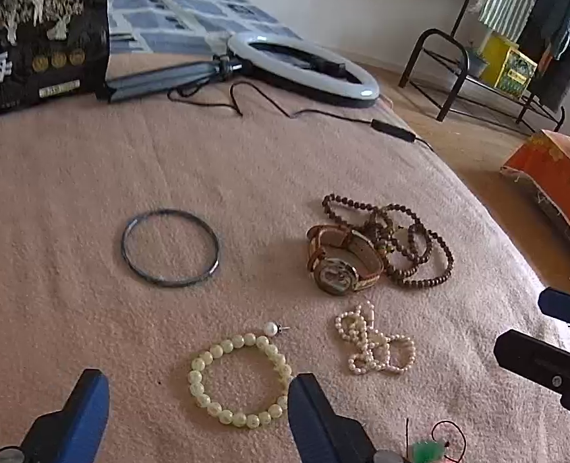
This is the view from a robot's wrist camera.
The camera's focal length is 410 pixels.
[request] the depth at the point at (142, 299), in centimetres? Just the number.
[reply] 23.7
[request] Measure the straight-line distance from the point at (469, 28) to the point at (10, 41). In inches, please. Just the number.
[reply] 85.4
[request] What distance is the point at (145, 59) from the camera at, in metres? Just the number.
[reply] 0.489
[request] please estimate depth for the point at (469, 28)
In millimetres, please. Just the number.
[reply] 1811
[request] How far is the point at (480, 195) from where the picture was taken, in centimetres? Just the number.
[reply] 138.1
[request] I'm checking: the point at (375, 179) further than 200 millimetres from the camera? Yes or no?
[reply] yes
